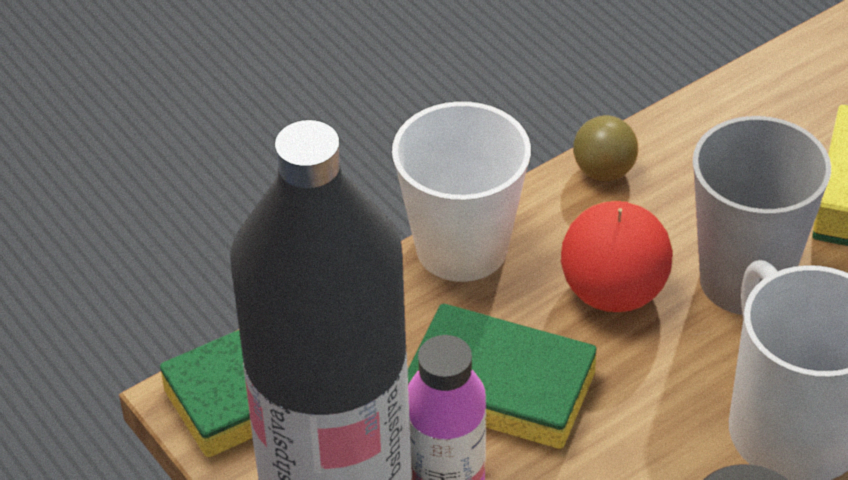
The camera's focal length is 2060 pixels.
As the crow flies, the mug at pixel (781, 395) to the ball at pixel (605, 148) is 0.26 m.
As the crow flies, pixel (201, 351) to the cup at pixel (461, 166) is 0.22 m.
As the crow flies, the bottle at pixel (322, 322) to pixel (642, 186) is 0.44 m.
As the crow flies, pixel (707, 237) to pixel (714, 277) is 0.04 m.
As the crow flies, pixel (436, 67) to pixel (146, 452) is 0.67 m.
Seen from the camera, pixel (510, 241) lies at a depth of 1.37 m.
